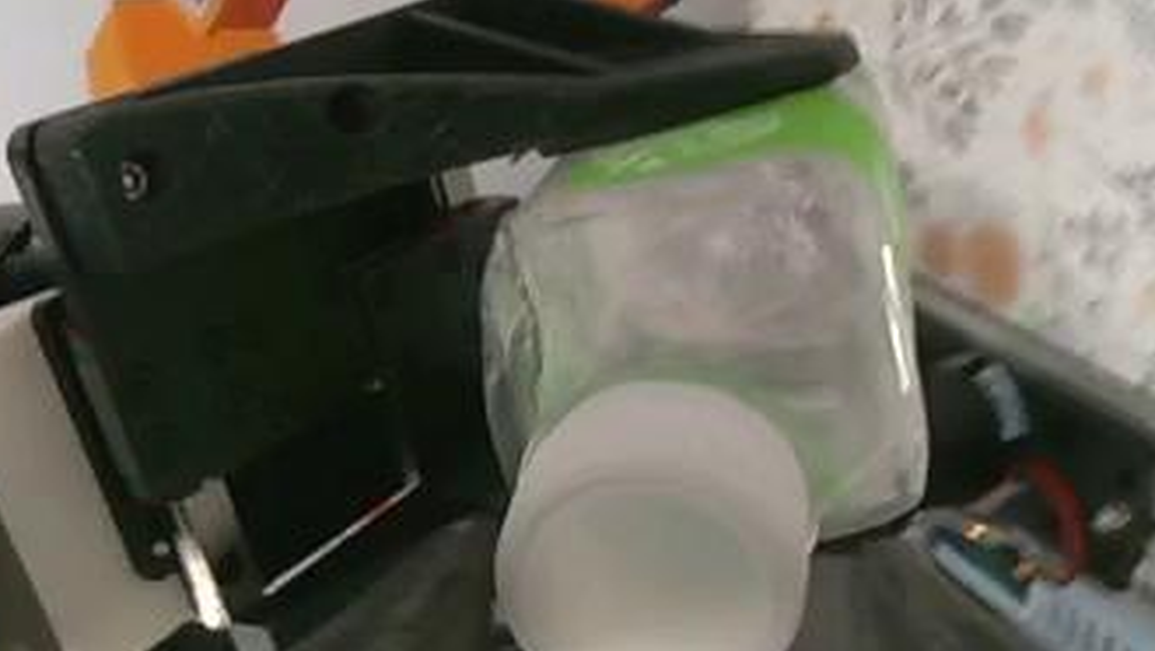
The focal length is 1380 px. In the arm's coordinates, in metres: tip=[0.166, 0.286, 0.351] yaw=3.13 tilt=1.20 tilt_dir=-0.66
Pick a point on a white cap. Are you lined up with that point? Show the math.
White cap: at (649, 561)
Going straight down, the gripper lands at: (673, 556)
Gap right in the picture ~ 0.011 m
Gap up in the picture ~ 0.004 m
Picture right, in the arm's axes = (cos(yaw), sin(yaw)) = (cos(3.13), sin(3.13)) = (-1.000, 0.012)
Picture up, in the arm's axes = (-sin(yaw), cos(yaw)) = (-0.012, -1.000)
Move = gap right * picture right + gap up * picture up = 0.011 * (-1.000, 0.012) + 0.004 * (-0.012, -1.000) = (-0.011, -0.004) m
Target = tip + move = (0.166, 0.286) + (-0.011, -0.004) = (0.155, 0.282) m
Distance to move = sqrt((-0.011)**2 + (-0.004)**2) = 0.012 m
Lined up (within 0.02 m)? 0.012 < 0.02, so yes
